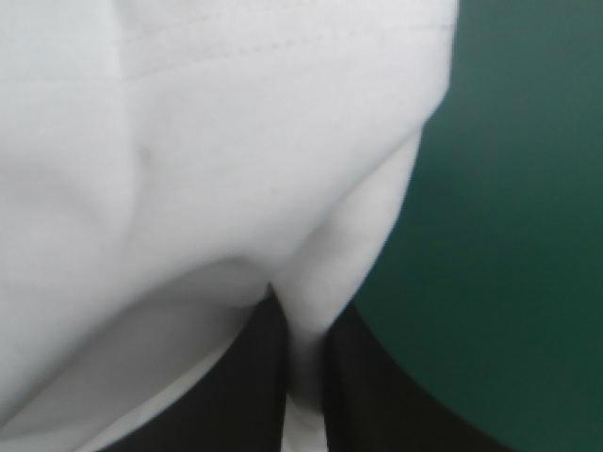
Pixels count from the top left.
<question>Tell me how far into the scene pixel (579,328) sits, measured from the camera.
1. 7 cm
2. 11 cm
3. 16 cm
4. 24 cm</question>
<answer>3. 16 cm</answer>
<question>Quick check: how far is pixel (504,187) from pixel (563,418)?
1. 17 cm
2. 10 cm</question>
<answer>2. 10 cm</answer>
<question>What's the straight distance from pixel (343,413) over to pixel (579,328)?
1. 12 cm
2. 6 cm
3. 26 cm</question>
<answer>1. 12 cm</answer>
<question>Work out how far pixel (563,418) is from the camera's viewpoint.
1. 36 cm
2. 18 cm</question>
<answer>2. 18 cm</answer>
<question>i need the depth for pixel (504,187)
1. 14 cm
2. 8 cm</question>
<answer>1. 14 cm</answer>
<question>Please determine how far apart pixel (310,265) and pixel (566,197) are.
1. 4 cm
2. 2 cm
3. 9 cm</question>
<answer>3. 9 cm</answer>
